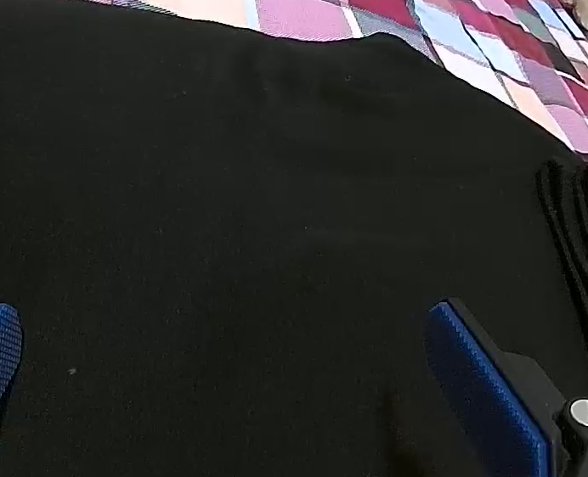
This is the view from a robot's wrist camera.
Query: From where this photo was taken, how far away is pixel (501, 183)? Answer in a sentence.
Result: Relative to the camera, pixel (501, 183) sits at a depth of 24.5cm.
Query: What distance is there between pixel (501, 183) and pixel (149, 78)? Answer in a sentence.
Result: From pixel (501, 183) to pixel (149, 78) it is 17.4cm.
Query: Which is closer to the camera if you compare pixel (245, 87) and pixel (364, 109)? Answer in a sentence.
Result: Comparing pixel (245, 87) with pixel (364, 109), the nearer to the camera is pixel (245, 87).
